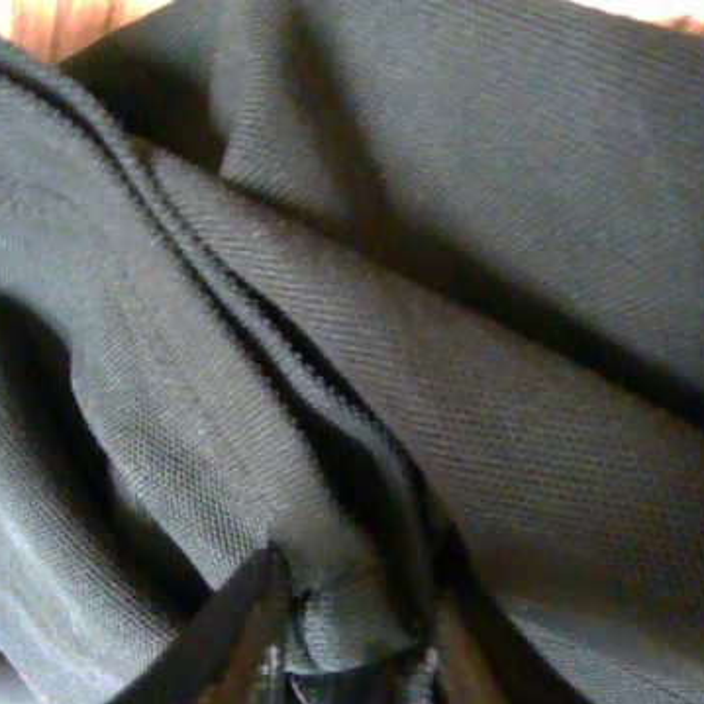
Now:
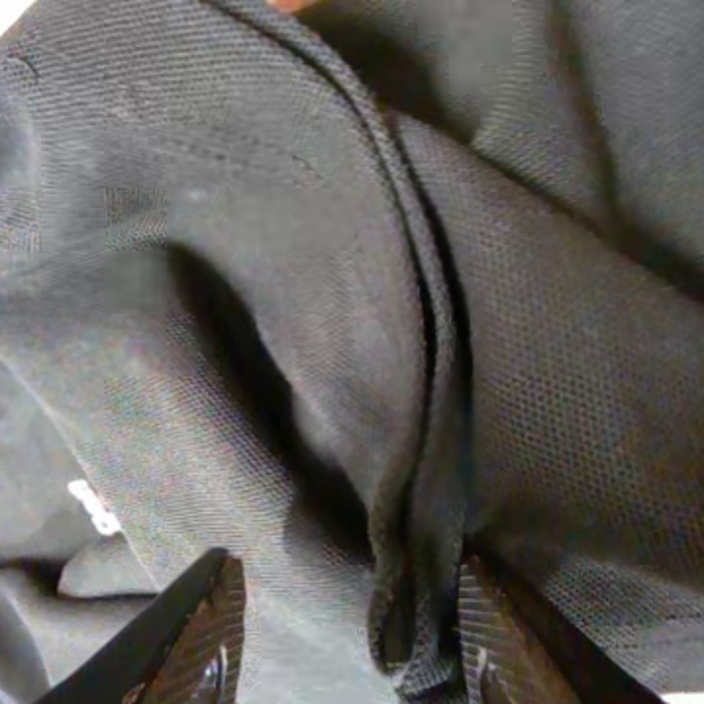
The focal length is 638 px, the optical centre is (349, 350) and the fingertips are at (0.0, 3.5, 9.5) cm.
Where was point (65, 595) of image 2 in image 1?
out of view
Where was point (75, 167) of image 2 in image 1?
out of view
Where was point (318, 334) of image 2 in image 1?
[114, 382]
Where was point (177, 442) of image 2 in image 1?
out of view
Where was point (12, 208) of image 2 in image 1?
out of view
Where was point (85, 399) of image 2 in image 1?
out of view
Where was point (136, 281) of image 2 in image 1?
out of view
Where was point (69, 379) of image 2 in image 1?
out of view
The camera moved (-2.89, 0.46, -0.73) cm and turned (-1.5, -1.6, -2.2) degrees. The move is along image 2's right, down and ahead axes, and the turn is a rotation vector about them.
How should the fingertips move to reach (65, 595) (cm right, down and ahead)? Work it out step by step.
In image 1: out of view, so can't triangulate
Depth by eye: about 24.0 cm
Right of the camera = (x - centre x) * depth / focal length = (65 - 349) * 24.0 / 638 = -10.7 cm
Down from the camera = (y - centre y) * depth / focal length = (595 - 350) * 24.0 / 638 = 9.2 cm
Offset = (right, down, depth) - fingertips = (-10.7, 9.2, 24.0) - (0.0, 3.5, 9.5) = (-10.7, 5.7, 14.5) cm
Between the fingers? no
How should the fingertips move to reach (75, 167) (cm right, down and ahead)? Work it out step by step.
In image 1: out of view, so can't triangulate
Depth by eye: about 9.9 cm
Right of the camera = (x - centre x) * depth / focal length = (75 - 349) * 9.9 / 638 = -4.3 cm
Down from the camera = (y - centre y) * depth / focal length = (167 - 350) * 9.9 / 638 = -2.8 cm
Offset = (right, down, depth) - fingertips = (-4.3, -2.8, 9.9) - (0.0, 3.5, 9.5) = (-4.3, -6.3, 0.4) cm
Between the fingers? no
